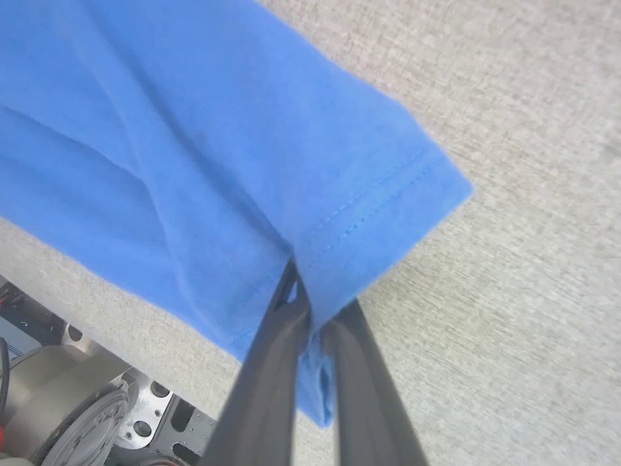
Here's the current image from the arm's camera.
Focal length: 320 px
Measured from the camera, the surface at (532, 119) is 10.5 centimetres away.
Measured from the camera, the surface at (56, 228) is 15.3 centimetres away.
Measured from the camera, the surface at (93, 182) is 14.5 centimetres away.
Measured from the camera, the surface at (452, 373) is 12.3 centimetres away.
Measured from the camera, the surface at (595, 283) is 11.0 centimetres away.
